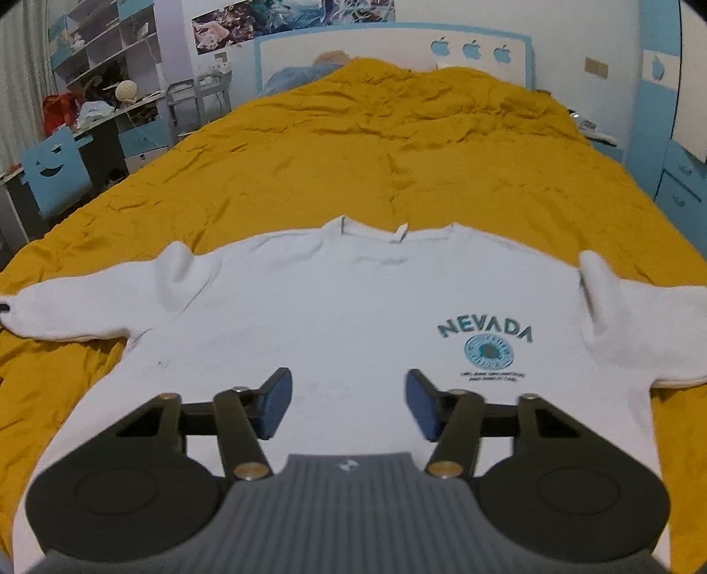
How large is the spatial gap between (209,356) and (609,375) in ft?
1.207

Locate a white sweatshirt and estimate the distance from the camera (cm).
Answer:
(335, 318), 31.7 cm

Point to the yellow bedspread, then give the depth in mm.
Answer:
[376, 146], 765 mm

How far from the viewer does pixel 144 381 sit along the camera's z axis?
256 millimetres

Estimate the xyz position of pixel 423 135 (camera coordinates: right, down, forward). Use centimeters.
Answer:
(20.8, -44.8, 81.9)

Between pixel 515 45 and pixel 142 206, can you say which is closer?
pixel 142 206

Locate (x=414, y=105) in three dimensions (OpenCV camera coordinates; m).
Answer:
(0.251, -0.728, 1.083)

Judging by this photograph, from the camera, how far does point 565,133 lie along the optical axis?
0.988 meters

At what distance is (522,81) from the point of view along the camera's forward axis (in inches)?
52.33

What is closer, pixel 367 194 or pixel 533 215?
pixel 533 215

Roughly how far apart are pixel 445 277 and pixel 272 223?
27.2cm

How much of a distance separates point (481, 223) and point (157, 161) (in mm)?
894

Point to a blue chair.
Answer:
(55, 176)

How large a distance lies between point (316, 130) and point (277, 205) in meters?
0.565

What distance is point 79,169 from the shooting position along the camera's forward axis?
123.7 centimetres

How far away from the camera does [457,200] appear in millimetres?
494

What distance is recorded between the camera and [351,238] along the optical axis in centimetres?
43.3

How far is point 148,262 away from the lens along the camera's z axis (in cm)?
42.5

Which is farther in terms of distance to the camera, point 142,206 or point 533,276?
point 142,206

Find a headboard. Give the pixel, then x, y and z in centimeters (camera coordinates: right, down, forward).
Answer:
[397,48], at (26.4, -133.3, 137.9)

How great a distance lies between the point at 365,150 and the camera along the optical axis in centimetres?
74.3
